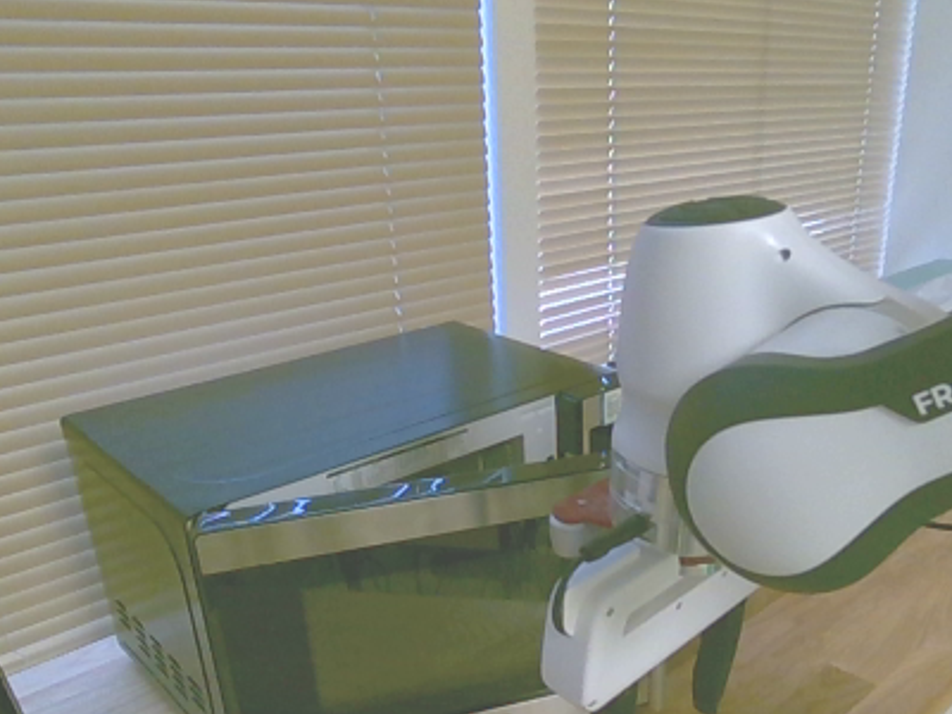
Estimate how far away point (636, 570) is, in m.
0.496
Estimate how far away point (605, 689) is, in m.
0.510
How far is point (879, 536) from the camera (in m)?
0.350
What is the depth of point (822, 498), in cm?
34.8
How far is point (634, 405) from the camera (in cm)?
48.5
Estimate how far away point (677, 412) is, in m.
0.468
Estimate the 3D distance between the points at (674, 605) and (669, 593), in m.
0.009
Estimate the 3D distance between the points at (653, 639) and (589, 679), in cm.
5.2
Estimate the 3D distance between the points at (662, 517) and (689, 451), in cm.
12.1
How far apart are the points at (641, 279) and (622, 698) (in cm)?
23.7
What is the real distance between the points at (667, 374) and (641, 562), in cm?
10.4
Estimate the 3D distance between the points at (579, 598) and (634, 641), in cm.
5.0
